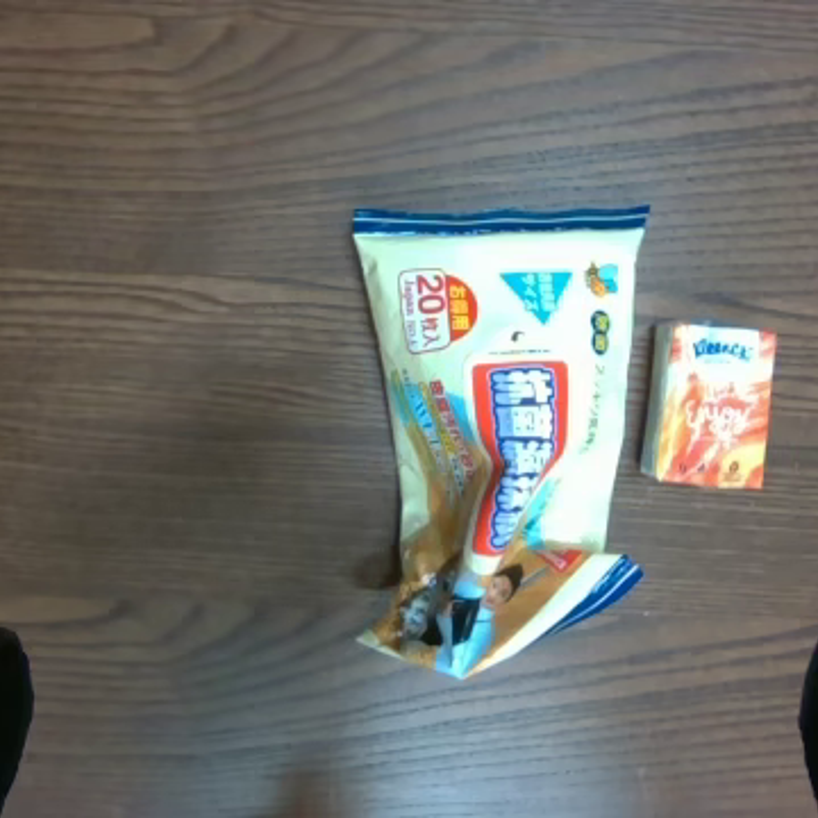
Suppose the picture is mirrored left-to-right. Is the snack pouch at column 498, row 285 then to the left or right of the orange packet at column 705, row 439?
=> right
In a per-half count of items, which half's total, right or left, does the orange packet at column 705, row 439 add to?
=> right
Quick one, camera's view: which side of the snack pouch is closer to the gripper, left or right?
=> left
